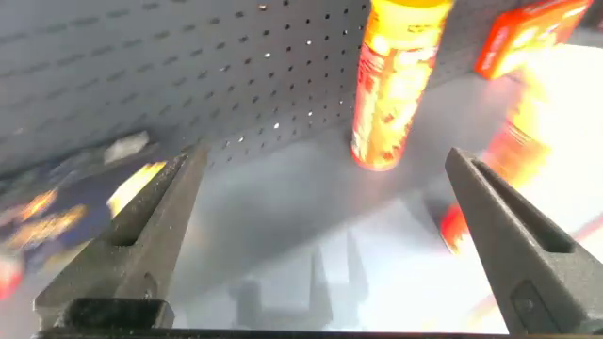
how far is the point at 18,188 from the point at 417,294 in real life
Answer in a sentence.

The direct distance between the point at 417,294 and the point at 18,188 works out to 0.388 m.

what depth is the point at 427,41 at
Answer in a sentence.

From the lens, the point at 427,41 is about 0.269 m away.

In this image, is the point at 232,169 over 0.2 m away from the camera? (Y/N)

Y

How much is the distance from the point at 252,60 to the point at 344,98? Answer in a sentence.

The segment joining the point at 252,60 and the point at 344,98 has a length of 0.159 m.

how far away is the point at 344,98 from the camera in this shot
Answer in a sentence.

The distance between the camera and the point at 344,98 comes out to 0.444 m.

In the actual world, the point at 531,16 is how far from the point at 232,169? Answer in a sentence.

distance from the point at 531,16 to the point at 232,169 is roughly 0.534 m

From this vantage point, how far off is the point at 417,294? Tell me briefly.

The point at 417,294 is at a depth of 0.303 m.

